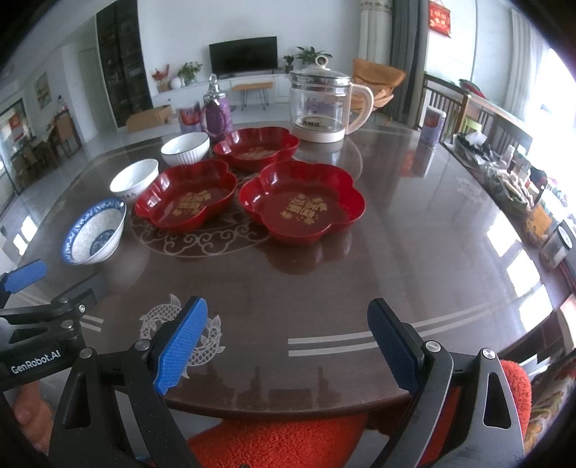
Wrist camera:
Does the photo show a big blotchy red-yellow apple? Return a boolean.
false
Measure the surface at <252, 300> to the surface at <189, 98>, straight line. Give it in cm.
The straight-line distance between the surface at <252, 300> and the surface at <189, 98> is 312 cm.
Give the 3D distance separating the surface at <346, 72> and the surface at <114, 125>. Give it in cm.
Taking depth into account, the surface at <346, 72> and the surface at <114, 125> are 365 cm apart.
